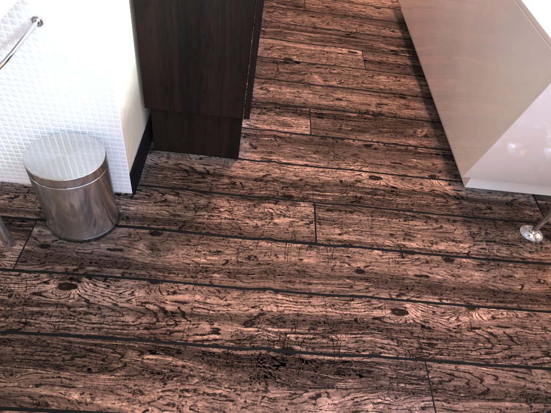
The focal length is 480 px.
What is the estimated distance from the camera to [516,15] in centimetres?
151

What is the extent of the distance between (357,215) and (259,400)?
0.77m

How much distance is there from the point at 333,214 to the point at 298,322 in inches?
18.5

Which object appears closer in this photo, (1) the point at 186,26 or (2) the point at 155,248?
(1) the point at 186,26

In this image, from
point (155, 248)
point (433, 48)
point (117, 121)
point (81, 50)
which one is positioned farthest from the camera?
point (433, 48)

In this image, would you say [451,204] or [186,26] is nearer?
[186,26]

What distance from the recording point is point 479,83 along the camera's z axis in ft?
5.58

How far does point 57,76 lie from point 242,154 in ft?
2.50

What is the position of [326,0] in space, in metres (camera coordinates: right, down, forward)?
(0.33, -1.43, 3.02)

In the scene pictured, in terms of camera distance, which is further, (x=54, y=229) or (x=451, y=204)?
(x=451, y=204)

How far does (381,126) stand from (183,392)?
4.74ft

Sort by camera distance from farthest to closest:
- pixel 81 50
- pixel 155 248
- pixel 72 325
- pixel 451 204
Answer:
pixel 451 204 → pixel 155 248 → pixel 72 325 → pixel 81 50

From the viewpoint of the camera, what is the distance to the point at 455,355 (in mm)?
1404

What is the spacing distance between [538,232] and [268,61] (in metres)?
1.47

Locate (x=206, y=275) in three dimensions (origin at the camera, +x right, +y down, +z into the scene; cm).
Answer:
(-21, 15, 147)

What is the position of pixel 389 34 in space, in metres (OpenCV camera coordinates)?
(0.67, -1.12, 2.80)

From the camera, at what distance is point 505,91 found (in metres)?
1.52

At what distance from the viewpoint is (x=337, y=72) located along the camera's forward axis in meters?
2.41

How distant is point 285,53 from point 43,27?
1507 millimetres

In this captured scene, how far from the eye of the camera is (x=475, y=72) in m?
1.74

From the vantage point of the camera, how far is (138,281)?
1.43 meters

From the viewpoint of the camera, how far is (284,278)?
59.2 inches

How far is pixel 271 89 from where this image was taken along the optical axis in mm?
2227
